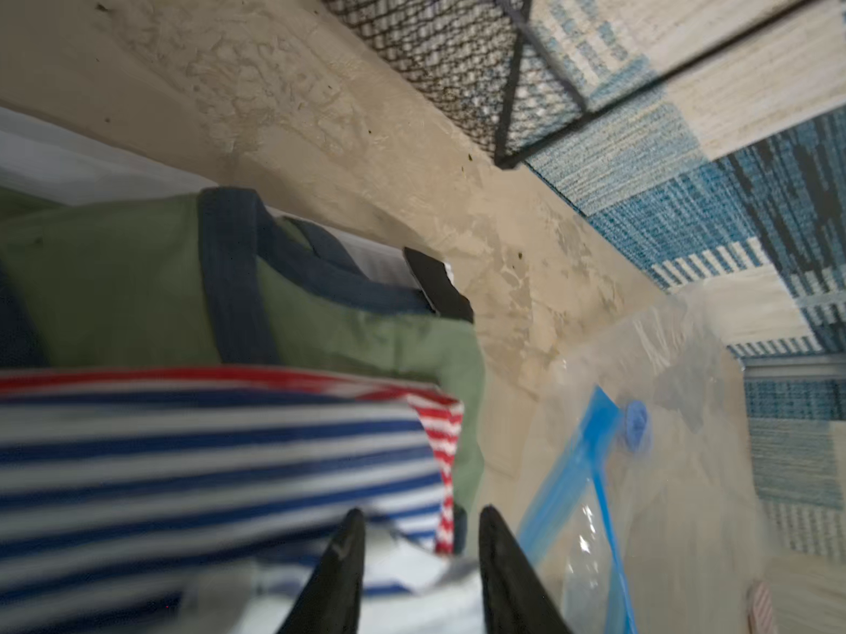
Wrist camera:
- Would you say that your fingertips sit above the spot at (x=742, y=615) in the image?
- Yes
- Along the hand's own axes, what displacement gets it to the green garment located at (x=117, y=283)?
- Left: 9.5 centimetres / up: 4.5 centimetres / forward: 4.3 centimetres
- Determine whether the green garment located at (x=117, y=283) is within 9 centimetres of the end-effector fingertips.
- No
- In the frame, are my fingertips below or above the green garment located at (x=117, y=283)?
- Below
